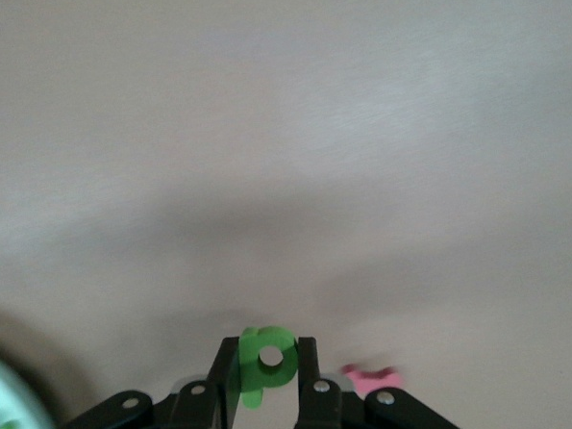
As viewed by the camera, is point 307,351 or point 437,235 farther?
point 437,235

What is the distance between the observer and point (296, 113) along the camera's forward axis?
201 mm

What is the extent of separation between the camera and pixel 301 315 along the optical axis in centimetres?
21.5

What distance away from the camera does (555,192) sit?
0.199 m

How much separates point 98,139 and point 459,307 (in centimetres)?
22.4

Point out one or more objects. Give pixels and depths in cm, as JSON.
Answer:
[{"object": "green letter", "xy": [264, 366], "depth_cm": 15.3}]

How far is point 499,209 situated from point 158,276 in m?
0.196

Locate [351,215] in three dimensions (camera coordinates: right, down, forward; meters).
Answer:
(0.036, 0.001, 0.206)

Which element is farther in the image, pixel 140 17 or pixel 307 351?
pixel 140 17

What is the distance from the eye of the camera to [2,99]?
8.16 inches

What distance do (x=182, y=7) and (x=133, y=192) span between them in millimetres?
102

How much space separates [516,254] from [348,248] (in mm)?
95

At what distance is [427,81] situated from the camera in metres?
0.195

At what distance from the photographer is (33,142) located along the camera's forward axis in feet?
0.688

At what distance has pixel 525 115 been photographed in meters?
0.195

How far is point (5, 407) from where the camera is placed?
22.2 centimetres

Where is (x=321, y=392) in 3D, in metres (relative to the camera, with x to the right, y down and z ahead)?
(0.011, 0.055, 0.112)
